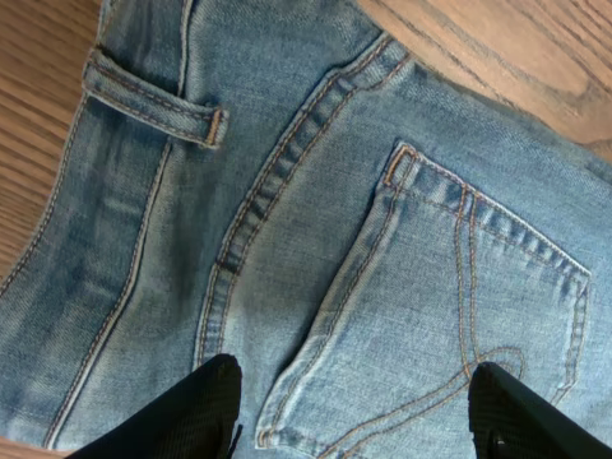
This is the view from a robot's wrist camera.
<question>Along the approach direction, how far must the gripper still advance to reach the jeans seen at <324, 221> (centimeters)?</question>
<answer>5.4 cm</answer>
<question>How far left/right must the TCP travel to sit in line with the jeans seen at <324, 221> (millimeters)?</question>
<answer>10 mm left</answer>
